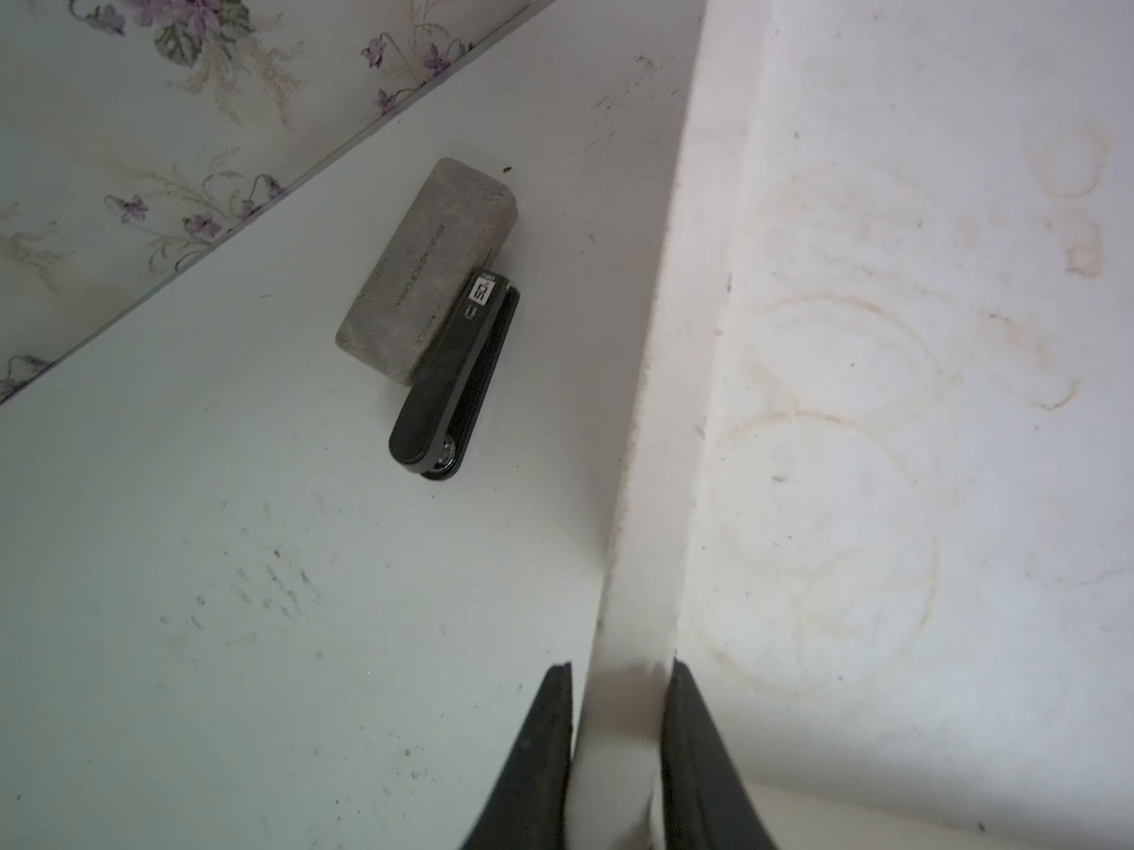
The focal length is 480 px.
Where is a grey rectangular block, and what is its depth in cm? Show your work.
Pixel: (454, 228)
Endpoints: (372, 366), (486, 174)
Span in pixels = sqrt((486 - 372)^2 + (366 - 174)^2) = 223 px
Actual span ≈ 16.0 cm
Depth = focal length * actual span / span in pixels = 480 * 16.0 / 223 = 34.4 cm
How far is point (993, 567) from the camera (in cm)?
12.0
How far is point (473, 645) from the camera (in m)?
0.35
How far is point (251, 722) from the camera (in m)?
0.35
